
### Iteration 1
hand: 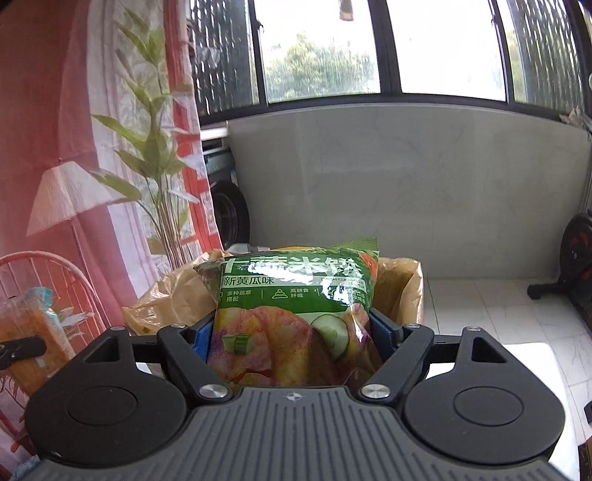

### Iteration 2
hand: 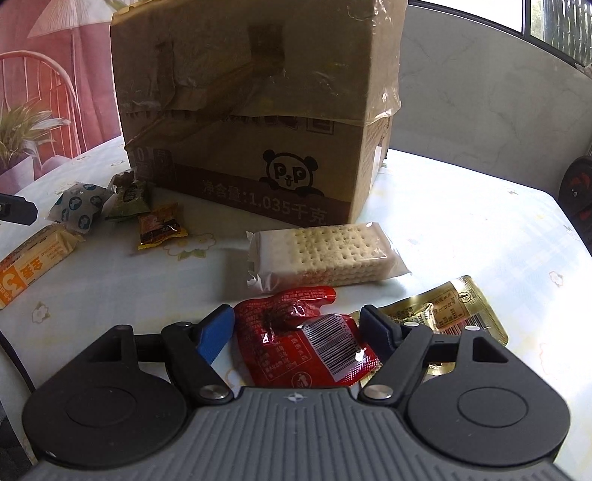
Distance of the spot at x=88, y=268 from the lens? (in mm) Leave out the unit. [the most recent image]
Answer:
192
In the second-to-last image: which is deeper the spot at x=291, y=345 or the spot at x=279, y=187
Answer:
spot at x=279, y=187
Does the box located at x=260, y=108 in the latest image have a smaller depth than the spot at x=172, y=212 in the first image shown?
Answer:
yes
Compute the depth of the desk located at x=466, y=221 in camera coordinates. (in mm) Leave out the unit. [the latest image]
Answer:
254
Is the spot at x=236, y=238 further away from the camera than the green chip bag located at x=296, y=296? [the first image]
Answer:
yes
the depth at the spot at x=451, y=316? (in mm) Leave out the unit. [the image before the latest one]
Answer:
1178
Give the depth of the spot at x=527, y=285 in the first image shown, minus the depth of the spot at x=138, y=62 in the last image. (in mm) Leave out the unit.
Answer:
1014
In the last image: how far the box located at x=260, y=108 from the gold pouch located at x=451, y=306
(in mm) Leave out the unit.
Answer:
184
